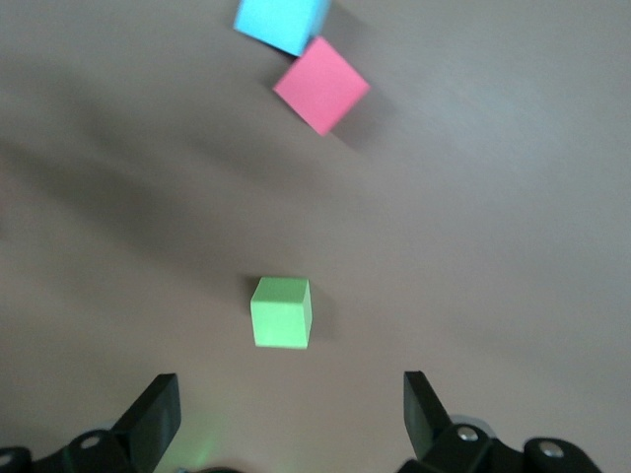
Would you say the blue block at 283,24 is left or right of the gripper?
left
To get my fingers lined up with the green cube at 281,300, which way and how far do I move sideways in millimeters? Just the number. Count right as positive.
-27
What is the depth gap between the gripper fingertips and the blue block at 283,24, along the approach direction only in millimeters? Just the number.
177
How far off is the pink block at 320,86 from the fingertips in each gripper direction in millimeters? Just the number. Use signs: + is right and up and forward.
+15, +171, +186
How far is the green cube at 281,300 from where the picture was taken in millimeters? Just the number.
419
